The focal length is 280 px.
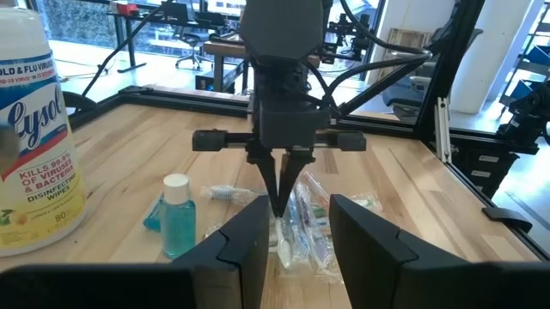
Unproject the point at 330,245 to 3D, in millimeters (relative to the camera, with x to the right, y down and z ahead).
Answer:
(62, 103, 322)

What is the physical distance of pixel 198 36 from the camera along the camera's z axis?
151.43 inches

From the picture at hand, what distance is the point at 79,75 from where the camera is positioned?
350.0 centimetres

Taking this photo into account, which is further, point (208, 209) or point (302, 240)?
point (208, 209)

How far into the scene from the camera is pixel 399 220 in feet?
1.256

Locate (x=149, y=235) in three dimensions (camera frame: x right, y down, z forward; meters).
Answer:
(-0.142, 0.087, 0.307)

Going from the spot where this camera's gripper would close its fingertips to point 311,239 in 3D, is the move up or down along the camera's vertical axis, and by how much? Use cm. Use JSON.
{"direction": "down", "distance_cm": 7.8}

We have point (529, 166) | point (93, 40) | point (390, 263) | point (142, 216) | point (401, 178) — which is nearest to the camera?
point (390, 263)

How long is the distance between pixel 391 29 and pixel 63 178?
439.6 cm

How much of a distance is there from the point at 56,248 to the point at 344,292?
292mm

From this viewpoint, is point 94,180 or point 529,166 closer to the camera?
point 94,180

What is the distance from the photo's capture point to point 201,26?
361.6cm

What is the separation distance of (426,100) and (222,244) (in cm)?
68.4

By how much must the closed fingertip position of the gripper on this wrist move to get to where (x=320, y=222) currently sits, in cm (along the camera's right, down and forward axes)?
(4.6, 6.5, 24.5)

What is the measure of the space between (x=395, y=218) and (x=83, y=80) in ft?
13.349

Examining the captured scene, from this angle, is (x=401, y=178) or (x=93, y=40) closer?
(x=401, y=178)

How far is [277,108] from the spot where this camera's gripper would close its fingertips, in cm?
14.0

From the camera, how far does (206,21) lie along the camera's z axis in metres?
3.586

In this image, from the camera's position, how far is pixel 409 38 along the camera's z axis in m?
3.849

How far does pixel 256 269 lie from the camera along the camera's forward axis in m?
0.074

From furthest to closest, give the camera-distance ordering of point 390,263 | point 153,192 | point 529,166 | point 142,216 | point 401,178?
point 529,166
point 401,178
point 153,192
point 142,216
point 390,263

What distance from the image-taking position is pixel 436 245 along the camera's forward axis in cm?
34.7

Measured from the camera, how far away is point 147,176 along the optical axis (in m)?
0.408

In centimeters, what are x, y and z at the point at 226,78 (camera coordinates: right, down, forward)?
(-38.2, -59.7, 211.1)

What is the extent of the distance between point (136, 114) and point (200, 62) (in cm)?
385.0

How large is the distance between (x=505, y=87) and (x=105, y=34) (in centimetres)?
589.6

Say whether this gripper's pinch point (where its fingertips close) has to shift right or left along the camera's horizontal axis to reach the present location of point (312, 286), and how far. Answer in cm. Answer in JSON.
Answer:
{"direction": "right", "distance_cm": 2.5}
